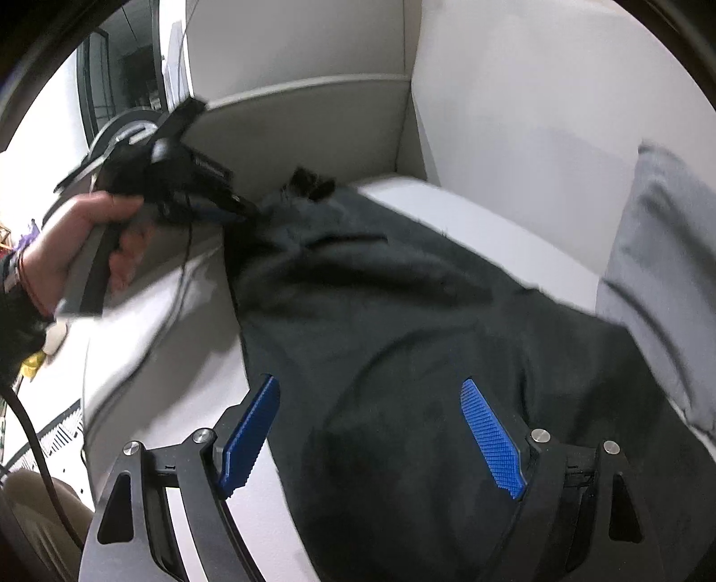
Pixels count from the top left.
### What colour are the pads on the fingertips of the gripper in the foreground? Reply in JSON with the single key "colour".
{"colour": "blue"}

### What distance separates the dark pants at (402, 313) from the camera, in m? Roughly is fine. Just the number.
0.24

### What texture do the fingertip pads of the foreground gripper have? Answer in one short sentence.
The pads have a fine, grid-like texture.

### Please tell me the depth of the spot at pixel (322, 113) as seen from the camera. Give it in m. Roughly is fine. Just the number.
0.37

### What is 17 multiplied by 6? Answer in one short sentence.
17 multiplied by 6 is 102.

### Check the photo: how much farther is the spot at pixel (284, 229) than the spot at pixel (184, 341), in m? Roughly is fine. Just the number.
0.06

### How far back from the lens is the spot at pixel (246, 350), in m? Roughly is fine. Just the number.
0.23

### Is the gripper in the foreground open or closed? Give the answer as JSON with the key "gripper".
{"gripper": "open"}

